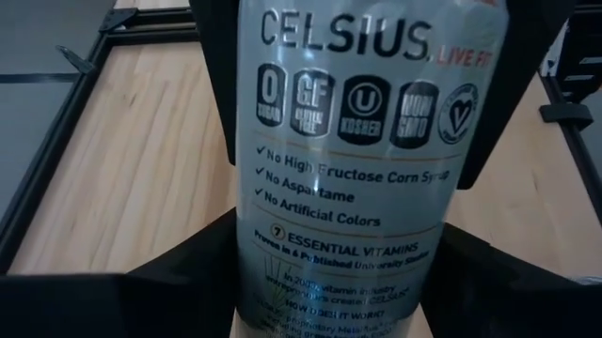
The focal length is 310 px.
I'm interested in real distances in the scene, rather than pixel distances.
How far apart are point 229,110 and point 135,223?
0.387 metres

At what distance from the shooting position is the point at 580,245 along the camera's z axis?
34.2 centimetres

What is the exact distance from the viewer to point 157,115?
48.3 centimetres

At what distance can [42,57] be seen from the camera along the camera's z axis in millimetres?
1874

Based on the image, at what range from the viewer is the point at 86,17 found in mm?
2038

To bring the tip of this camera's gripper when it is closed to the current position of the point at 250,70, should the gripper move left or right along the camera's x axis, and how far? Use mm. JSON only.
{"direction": "left", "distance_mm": 21}

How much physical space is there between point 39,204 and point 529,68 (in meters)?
0.555

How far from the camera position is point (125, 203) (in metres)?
0.416

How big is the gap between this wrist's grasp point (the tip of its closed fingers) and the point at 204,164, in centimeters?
35.8

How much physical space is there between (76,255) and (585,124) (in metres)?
0.695

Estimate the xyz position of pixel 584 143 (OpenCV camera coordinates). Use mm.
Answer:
(370, -38, 395)

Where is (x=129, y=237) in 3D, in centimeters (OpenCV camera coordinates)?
(-22.6, 8.5, 39.3)

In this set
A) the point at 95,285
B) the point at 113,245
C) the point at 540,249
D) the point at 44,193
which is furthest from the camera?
the point at 44,193

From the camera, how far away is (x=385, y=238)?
66 millimetres

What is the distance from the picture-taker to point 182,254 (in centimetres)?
6.8

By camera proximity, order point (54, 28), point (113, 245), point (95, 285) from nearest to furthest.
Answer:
point (95, 285) → point (113, 245) → point (54, 28)

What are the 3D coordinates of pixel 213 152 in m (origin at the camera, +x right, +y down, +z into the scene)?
(-0.130, -0.028, 0.442)

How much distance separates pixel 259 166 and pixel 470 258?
5.2 cm

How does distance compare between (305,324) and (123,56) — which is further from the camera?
(123,56)

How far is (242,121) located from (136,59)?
1.933 feet

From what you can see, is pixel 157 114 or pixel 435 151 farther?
pixel 157 114

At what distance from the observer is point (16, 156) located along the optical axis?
5.072 feet

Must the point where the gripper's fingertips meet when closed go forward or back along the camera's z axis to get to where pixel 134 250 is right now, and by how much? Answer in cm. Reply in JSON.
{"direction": "forward", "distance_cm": 27.5}

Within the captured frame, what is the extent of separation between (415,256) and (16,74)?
2557mm

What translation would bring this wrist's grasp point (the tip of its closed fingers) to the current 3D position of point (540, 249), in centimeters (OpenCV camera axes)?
(26.1, 7.0, 23.4)

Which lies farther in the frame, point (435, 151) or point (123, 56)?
point (123, 56)

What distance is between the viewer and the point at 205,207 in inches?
15.86
